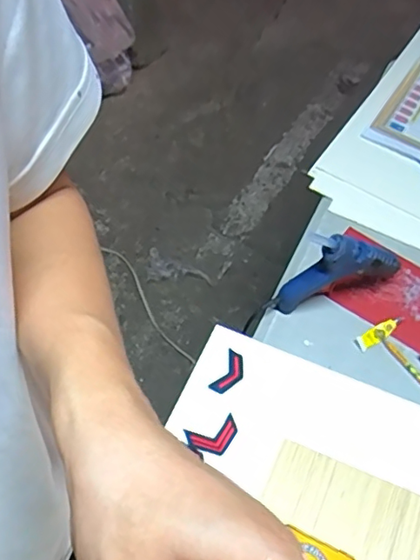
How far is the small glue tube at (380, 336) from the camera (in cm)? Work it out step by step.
Opposite edges: (358, 347), (399, 320)
True size: about 7.0 cm
Size in pixels = sqrt((399 - 358)^2 + (347 - 320)^2) = 49 px
Focal length: about 550 px
Distance from the camera = focal length * true size / size in pixels = 550 * 7.0 / 49 = 78.6 cm
